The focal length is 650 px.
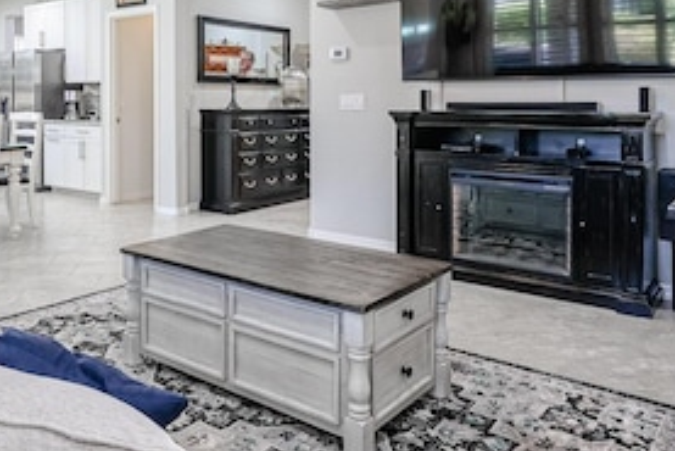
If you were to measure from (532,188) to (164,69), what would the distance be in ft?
11.9

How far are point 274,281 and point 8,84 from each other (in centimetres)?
729

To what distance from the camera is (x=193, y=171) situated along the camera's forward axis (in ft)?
20.7

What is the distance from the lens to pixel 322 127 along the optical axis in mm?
4941

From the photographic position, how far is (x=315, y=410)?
219 cm

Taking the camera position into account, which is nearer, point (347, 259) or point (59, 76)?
point (347, 259)

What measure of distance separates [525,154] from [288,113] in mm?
3277

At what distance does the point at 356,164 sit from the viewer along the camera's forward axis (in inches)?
190

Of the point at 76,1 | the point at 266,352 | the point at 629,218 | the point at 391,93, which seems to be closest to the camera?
the point at 266,352

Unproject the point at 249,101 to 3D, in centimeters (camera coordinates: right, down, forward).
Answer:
(-96, -136, 686)

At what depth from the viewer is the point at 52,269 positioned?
4.04 metres

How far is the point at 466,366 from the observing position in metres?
2.88

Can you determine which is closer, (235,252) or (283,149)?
(235,252)

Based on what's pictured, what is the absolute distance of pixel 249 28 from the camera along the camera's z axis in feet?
22.1

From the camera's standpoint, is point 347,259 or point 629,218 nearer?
point 347,259

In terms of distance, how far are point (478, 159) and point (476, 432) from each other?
198 centimetres

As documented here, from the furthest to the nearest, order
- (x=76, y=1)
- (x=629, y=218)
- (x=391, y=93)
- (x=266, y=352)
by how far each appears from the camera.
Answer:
(x=76, y=1) → (x=391, y=93) → (x=629, y=218) → (x=266, y=352)

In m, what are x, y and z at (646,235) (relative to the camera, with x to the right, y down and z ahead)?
(1.55, 0.01, 3.68)

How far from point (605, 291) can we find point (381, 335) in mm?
2023

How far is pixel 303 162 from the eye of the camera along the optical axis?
7184 mm

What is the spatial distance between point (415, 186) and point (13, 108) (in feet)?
19.6

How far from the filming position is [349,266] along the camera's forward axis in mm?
2380

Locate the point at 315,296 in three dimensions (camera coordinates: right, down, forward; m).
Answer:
(-0.08, 0.20, 2.06)
